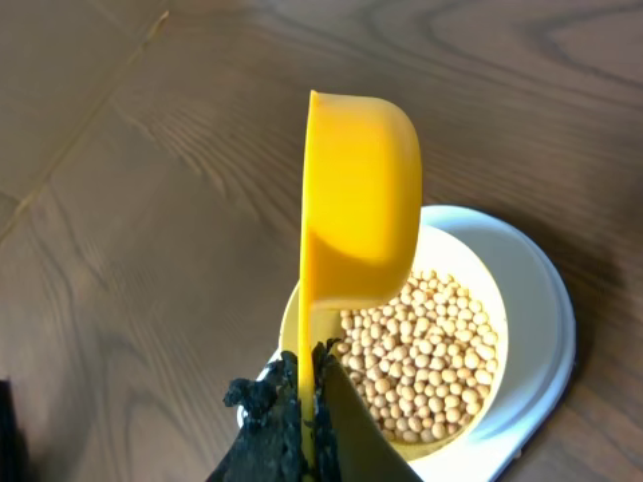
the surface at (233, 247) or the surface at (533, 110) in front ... the surface at (533, 110)
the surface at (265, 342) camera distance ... 35.7 cm
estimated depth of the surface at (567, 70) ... 31.8 cm
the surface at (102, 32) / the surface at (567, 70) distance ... 77.4 cm
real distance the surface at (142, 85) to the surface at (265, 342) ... 59.3 cm
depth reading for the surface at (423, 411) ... 22.4 cm
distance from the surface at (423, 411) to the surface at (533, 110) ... 22.6 cm
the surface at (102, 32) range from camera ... 76.4 cm
